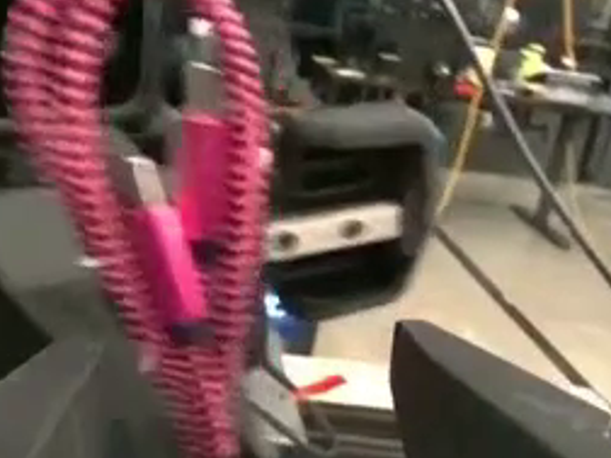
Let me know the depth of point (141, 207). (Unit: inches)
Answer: Roughly 4.5 in from the viewpoint.
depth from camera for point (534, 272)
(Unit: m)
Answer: 3.673 m from the camera.
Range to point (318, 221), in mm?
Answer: I'd estimate 200 mm.
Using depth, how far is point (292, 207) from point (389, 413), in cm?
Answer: roughly 47.9 cm
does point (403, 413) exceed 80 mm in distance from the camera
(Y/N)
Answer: Y
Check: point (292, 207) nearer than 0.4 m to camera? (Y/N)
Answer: Y
